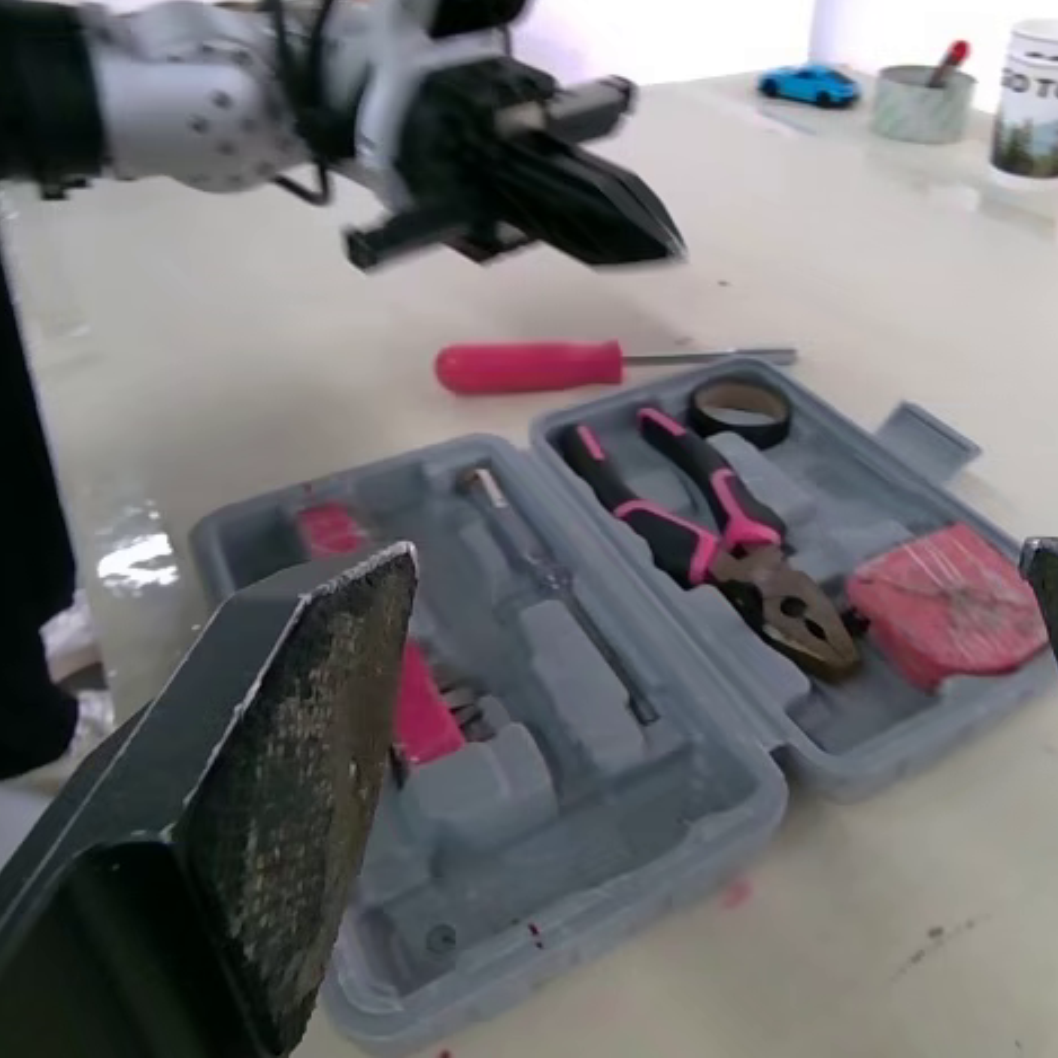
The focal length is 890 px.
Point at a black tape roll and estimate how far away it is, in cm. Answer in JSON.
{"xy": [750, 409], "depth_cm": 36.4}
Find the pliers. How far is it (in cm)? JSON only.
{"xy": [779, 601], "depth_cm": 27.8}
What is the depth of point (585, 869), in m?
0.23
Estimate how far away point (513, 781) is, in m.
0.23
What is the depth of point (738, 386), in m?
0.37
